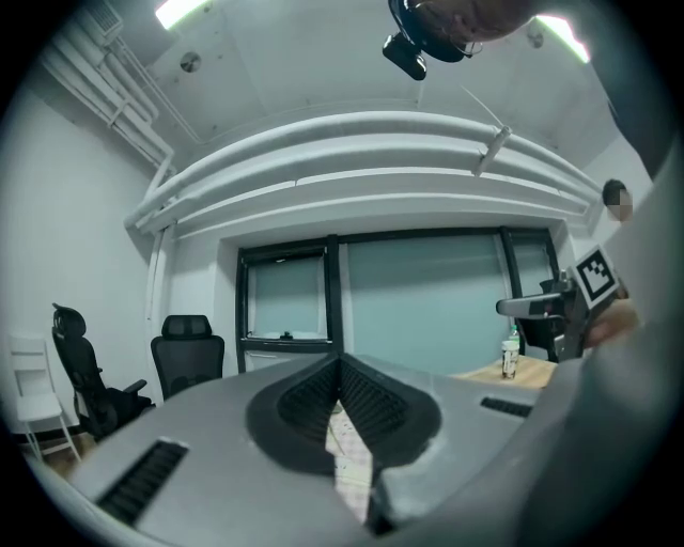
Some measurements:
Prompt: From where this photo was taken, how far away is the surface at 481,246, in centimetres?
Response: Approximately 125.0 cm.

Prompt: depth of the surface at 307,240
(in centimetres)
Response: Approximately 136.2 cm.

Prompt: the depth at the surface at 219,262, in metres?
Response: Approximately 1.145 m.

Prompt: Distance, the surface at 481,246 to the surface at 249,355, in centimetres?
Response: Approximately 239.9 cm.

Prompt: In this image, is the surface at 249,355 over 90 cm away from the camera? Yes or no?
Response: Yes.

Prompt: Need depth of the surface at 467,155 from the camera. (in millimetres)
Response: Approximately 709 mm.

